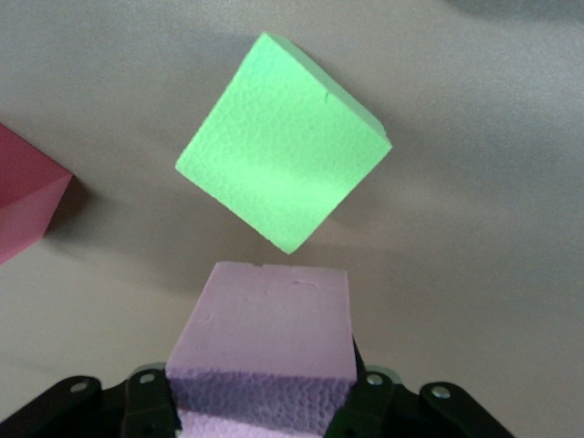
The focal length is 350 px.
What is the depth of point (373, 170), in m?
0.190
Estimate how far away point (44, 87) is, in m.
0.189
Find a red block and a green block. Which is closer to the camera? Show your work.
Red block: pixel (27, 202), depth: about 18.4 cm
Green block: pixel (284, 151), depth: about 13.1 cm
Depths: 13.1 < 18.4
Closer: green block
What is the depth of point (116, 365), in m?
0.280
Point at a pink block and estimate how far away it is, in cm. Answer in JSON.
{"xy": [265, 329], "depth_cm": 12.6}
